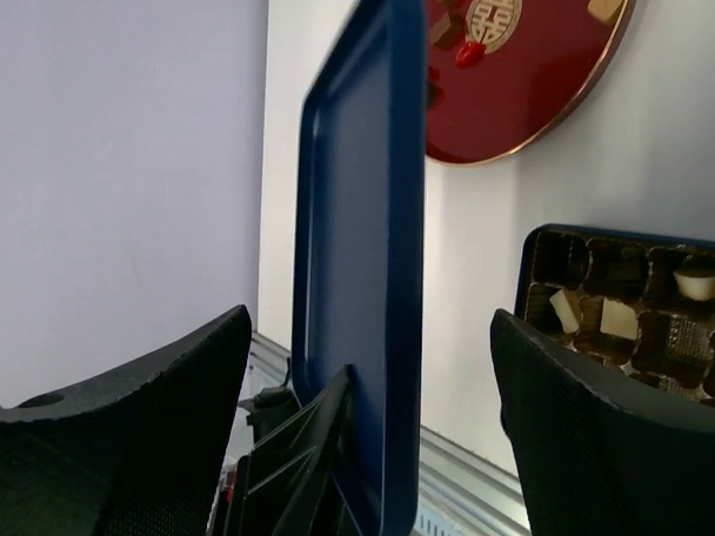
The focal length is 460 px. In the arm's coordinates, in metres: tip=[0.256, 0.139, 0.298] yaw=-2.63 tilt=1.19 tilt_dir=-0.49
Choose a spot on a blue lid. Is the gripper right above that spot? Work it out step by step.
Blue lid: at (338, 339)
Where the gripper would land: (681, 292)
Gap right in the picture ≈ -0.094 m
Gap up in the picture ≈ -0.024 m
Picture right, in the arm's axes = (cos(yaw), sin(yaw)) = (cos(-2.63), sin(-2.63)) = (-0.872, -0.490)
Picture up, in the arm's axes = (-sin(yaw), cos(yaw)) = (0.490, -0.872)
Move = gap right * picture right + gap up * picture up = -0.094 * (-0.872, -0.490) + (-0.024) * (0.490, -0.872) = (0.070, 0.067) m
Target = tip + move = (0.256, 0.139) + (0.070, 0.067) = (0.326, 0.206) m
Distance to move = sqrt(0.070^2 + 0.067^2) = 0.097 m
Lined up (within 0.02 m)? 0.097 >= 0.02, so no
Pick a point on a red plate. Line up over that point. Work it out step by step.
Red plate: at (547, 48)
Where the gripper would land: (681, 292)
Gap right in the picture ≈ -0.110 m
Gap up in the picture ≈ 0.211 m
Picture right, in the arm's axes = (cos(yaw), sin(yaw)) = (cos(-2.63), sin(-2.63)) = (-0.872, -0.490)
Picture up, in the arm's axes = (-sin(yaw), cos(yaw)) = (0.490, -0.872)
Move = gap right * picture right + gap up * picture up = -0.110 * (-0.872, -0.490) + 0.211 * (0.490, -0.872) = (0.199, -0.130) m
Target = tip + move = (0.256, 0.139) + (0.199, -0.130) = (0.455, 0.009) m
Distance to move = sqrt(0.199^2 + (-0.130)^2) = 0.238 m
Lined up to begin with (within 0.02 m)? 0.238 >= 0.02, so no
